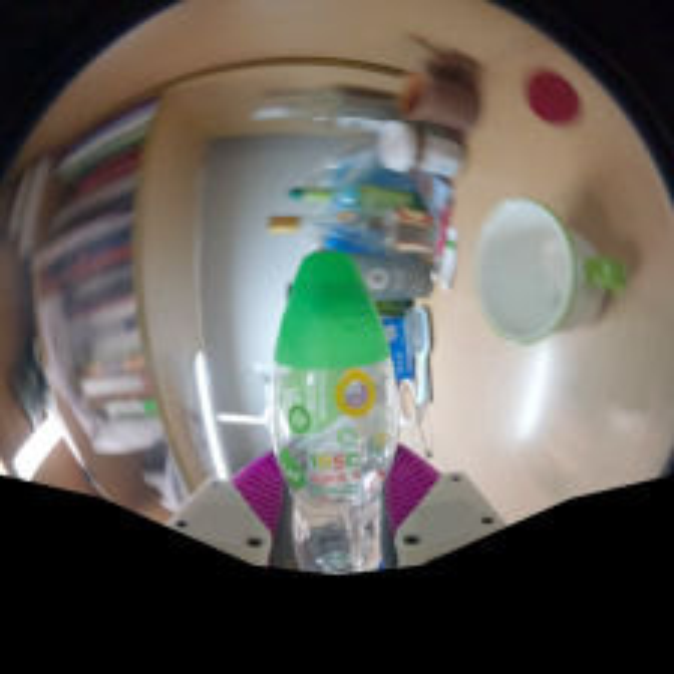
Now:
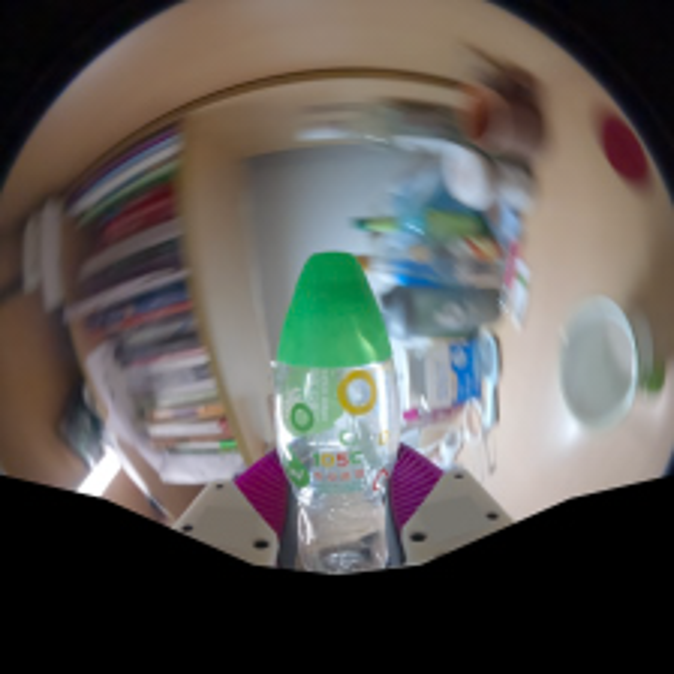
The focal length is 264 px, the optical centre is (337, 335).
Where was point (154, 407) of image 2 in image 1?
[89, 362]
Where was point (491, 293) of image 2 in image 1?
[424, 266]
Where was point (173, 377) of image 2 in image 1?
[107, 329]
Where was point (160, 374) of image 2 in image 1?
[98, 326]
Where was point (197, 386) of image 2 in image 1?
[126, 340]
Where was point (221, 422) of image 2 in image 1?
[141, 378]
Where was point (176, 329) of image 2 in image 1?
[115, 278]
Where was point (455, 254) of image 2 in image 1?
[388, 224]
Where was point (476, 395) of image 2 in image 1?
[410, 376]
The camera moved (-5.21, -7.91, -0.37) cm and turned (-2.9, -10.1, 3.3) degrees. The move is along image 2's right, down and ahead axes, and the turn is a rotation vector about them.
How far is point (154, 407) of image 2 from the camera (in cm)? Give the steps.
Match in image 1: (89, 362)
Lens distortion: too large to triangulate
Depth by eye ≈ 39.8 cm
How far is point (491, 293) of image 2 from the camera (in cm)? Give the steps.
Match in image 1: (424, 266)
Lens distortion: too large to triangulate
Depth by eye ≈ 38.4 cm
